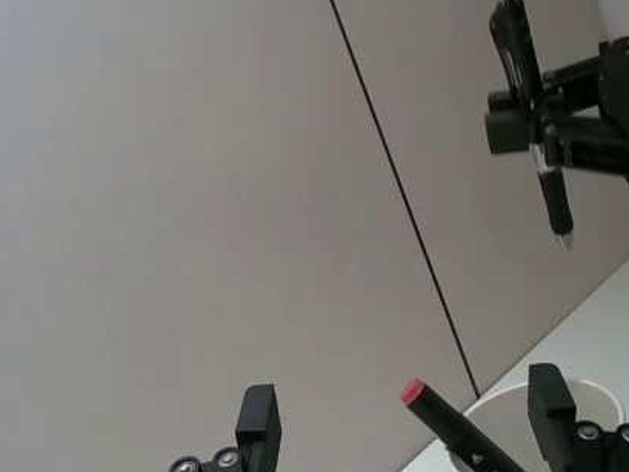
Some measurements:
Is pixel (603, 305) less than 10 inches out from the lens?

No.

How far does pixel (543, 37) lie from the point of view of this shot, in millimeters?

~646 millimeters.

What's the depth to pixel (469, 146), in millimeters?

~581 millimeters.

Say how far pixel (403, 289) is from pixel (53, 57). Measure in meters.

~0.320 meters.

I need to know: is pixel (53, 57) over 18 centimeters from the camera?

Yes.

